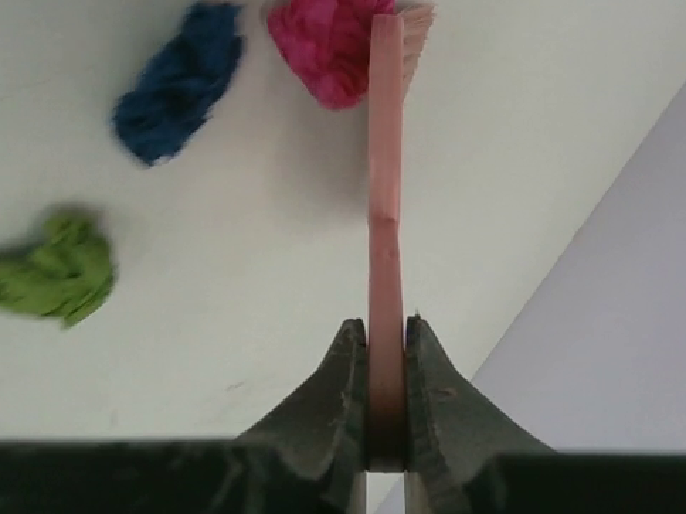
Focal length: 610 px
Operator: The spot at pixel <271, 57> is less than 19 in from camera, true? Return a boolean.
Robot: True
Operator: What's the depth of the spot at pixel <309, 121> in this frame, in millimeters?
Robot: 253 mm.
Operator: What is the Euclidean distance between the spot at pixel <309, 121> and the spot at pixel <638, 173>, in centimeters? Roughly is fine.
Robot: 29 cm.
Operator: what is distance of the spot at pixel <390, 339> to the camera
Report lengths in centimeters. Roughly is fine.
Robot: 12 cm.
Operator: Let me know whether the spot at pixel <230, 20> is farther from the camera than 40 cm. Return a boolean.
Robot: False
